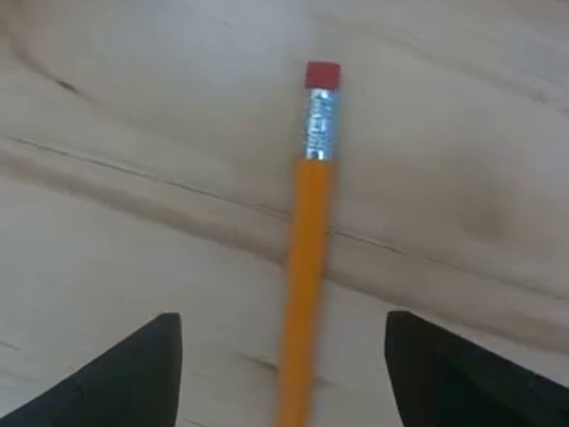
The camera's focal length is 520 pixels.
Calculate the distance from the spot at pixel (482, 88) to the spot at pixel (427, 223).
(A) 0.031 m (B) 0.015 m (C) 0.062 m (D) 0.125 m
A
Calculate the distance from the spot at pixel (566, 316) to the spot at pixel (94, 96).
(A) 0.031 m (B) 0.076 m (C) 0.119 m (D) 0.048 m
C
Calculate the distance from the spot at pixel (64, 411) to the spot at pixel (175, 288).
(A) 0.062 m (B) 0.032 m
A
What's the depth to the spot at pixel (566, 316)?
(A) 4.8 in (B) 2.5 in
A
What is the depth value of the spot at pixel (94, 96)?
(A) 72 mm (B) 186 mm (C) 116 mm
C
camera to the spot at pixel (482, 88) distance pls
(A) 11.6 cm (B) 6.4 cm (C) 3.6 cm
A
